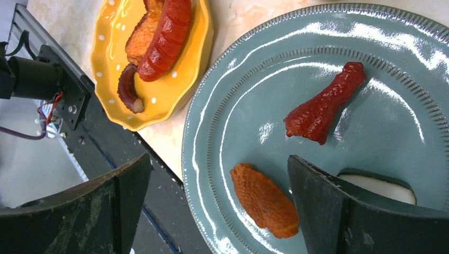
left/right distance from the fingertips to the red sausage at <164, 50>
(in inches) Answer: That's 2.1 inches left.
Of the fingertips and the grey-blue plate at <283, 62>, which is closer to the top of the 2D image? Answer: The grey-blue plate at <283, 62> is nearer the top of the 2D image than the fingertips.
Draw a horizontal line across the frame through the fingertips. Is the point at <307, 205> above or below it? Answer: In the frame, the point at <307, 205> is below the fingertips.
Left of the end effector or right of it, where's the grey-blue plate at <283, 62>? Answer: I'm going with right.
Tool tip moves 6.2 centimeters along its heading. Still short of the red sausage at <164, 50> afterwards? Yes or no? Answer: Yes
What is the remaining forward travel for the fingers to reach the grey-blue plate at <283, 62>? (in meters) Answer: Roughly 0.072 meters.
